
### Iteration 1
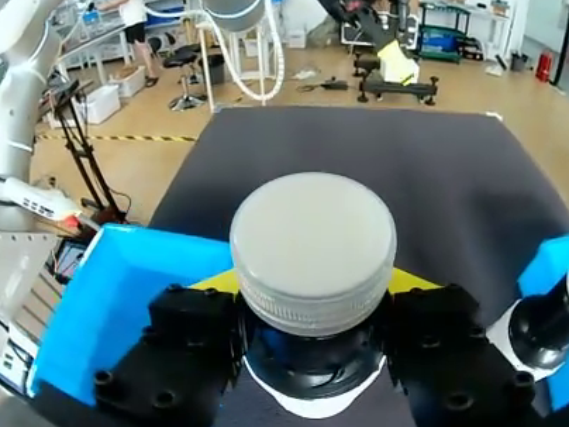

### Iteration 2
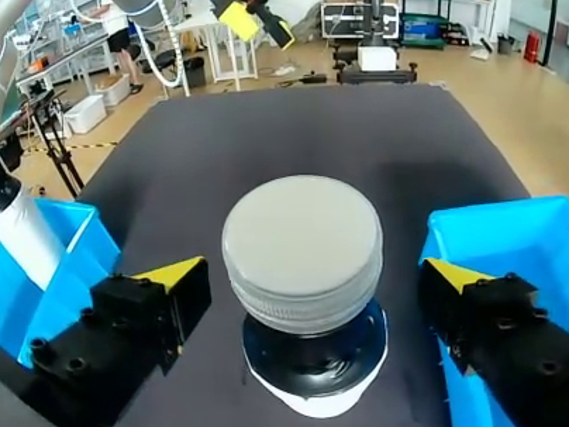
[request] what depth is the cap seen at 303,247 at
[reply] About 2.9 inches.
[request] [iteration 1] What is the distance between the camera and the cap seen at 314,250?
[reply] About 2.9 inches.
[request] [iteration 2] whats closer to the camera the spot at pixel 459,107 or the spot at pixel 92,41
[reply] The spot at pixel 459,107.
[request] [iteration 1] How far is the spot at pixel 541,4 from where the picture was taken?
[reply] About 90.3 inches.
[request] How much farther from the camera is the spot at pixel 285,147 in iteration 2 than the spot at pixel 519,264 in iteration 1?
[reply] 5.8 inches.
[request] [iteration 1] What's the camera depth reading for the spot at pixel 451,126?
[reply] About 21.4 inches.
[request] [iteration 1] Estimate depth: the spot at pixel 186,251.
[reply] About 11.7 inches.
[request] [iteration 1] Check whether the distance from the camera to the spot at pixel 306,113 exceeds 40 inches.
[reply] No.
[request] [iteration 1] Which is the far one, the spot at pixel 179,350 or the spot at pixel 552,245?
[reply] The spot at pixel 552,245.
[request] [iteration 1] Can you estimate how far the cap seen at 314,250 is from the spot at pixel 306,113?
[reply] About 22.5 inches.
